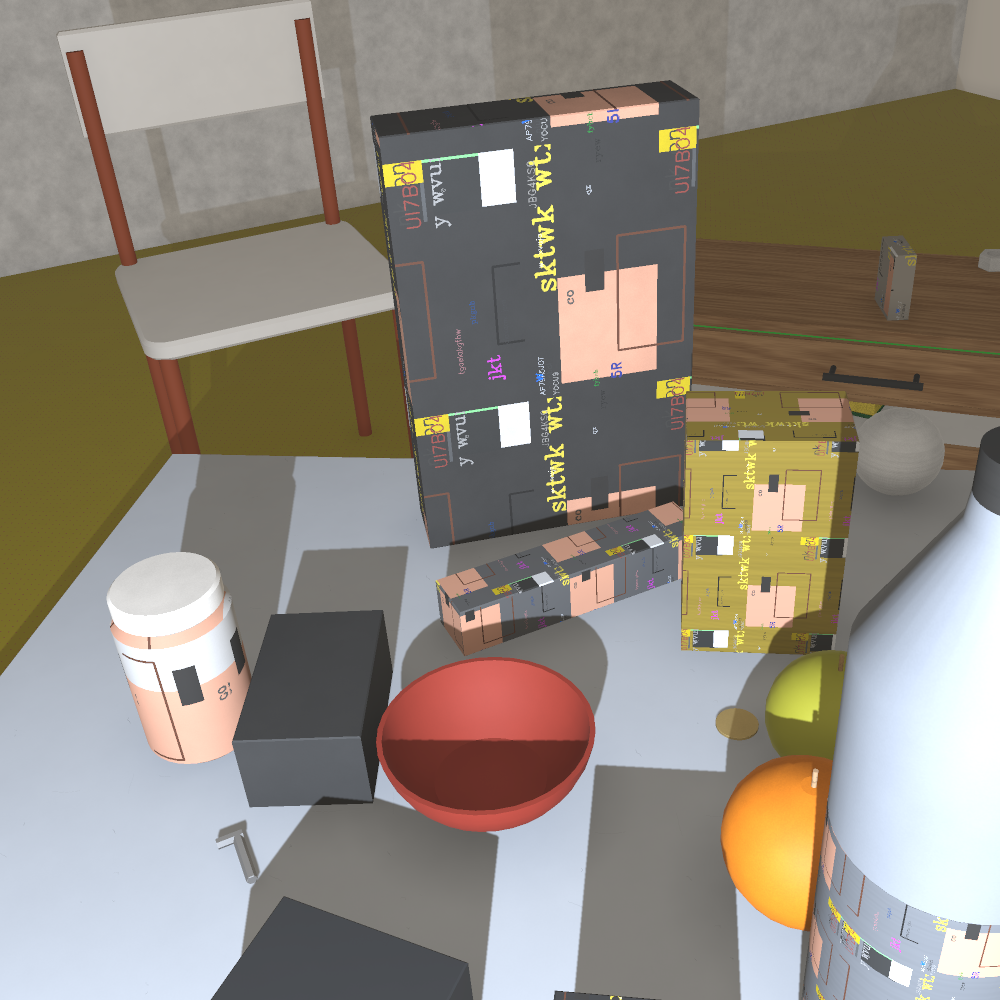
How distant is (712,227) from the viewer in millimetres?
3261

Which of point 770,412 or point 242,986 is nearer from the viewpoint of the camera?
point 242,986

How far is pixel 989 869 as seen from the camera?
35.1cm

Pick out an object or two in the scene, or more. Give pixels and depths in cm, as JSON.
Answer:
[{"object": "box", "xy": [765, 519], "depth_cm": 65.9}]

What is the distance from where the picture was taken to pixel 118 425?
2.462 m

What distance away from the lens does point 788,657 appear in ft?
2.330

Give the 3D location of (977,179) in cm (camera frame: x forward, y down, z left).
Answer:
(345.9, -99.9, -148.9)

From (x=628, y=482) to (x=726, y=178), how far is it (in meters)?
3.054

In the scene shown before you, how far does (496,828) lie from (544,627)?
0.196 metres

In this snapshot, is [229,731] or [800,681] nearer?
[800,681]

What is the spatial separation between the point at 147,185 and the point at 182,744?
10.023 ft

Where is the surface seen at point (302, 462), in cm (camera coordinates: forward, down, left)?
(96.2, -3.3, 17.1)

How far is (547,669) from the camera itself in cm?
65.2

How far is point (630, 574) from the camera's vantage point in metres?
0.762

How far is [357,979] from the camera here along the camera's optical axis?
0.475m

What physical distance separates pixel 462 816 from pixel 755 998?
0.163 meters

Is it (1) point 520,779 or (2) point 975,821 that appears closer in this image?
(2) point 975,821

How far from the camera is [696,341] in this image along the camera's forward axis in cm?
158.0
